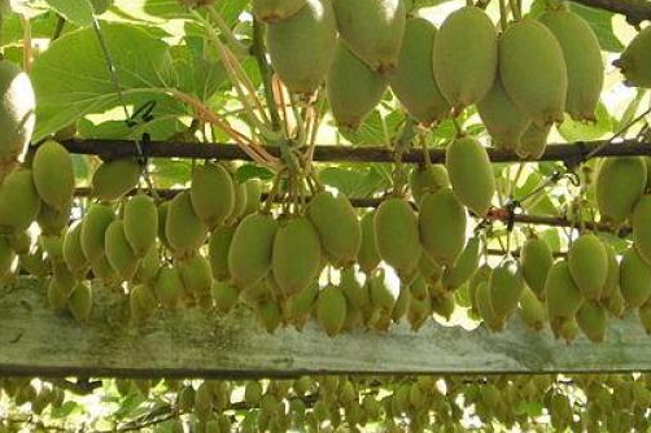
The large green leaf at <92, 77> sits 1.3m from the camera.
